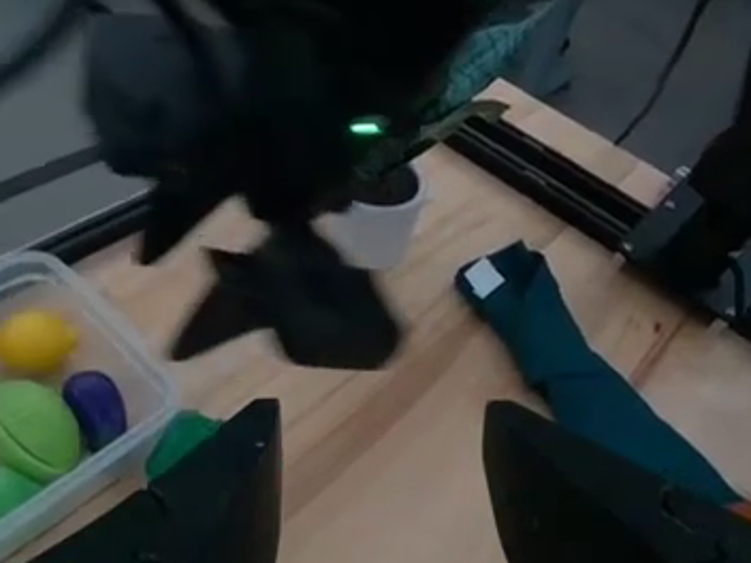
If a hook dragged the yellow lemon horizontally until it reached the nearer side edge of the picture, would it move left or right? left
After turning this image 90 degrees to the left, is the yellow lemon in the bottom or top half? bottom
